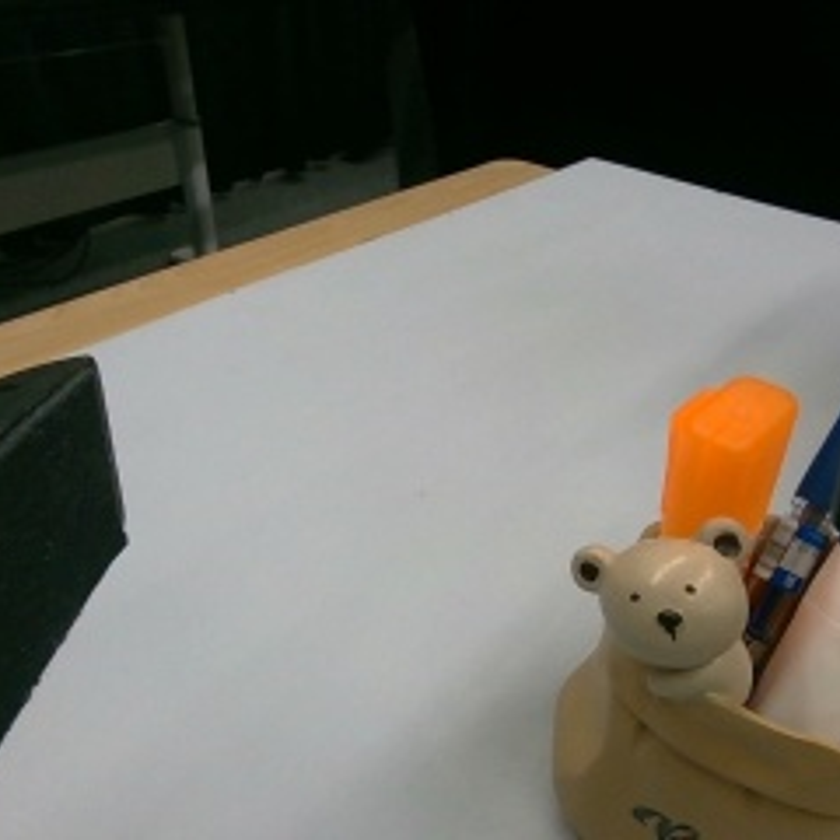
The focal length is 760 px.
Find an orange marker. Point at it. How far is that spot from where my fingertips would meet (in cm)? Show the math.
Where the fingertips would meet: at (456, 387), depth: about 10.8 cm
Orange marker: at (736, 421), depth: about 16.3 cm
Forward = object depth - fingertip depth = 16.3 - 10.8 = 5.5 cm
Right of the fingertips: about 6.3 cm
Down from the fingertips: about 0.5 cm
Straight-line distance = sqrt(forward^2 + right^2 + down^2) = sqrt(5.5^2 + 6.3^2 + 0.5^2) = 8.4 cm
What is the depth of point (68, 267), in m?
1.946
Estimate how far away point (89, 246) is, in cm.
205.9
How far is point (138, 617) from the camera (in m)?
0.263
